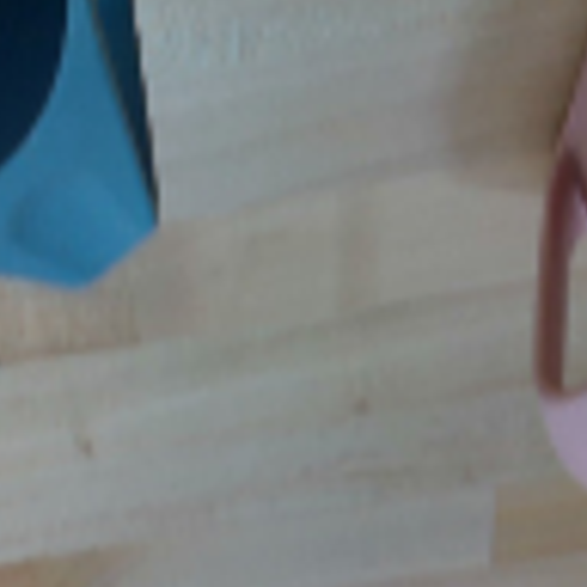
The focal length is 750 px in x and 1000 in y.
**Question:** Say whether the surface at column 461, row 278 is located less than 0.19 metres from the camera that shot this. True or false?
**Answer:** false

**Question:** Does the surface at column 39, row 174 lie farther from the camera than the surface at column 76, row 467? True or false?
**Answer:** false

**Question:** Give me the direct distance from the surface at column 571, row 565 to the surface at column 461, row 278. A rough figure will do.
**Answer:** Best guess: 0.12 metres.

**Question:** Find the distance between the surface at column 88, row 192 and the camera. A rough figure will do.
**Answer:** Around 0.14 metres.

